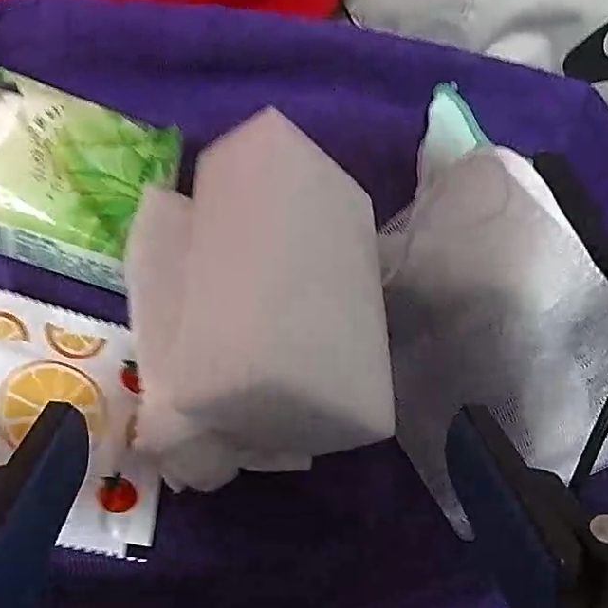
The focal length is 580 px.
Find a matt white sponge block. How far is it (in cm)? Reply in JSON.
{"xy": [285, 326], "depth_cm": 12.8}
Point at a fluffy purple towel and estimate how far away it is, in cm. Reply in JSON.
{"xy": [274, 574], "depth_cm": 14.3}
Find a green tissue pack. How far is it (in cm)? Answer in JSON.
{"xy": [31, 172], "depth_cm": 15.4}
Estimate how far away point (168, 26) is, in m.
0.193
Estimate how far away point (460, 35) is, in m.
0.239
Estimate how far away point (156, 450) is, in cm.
13.6
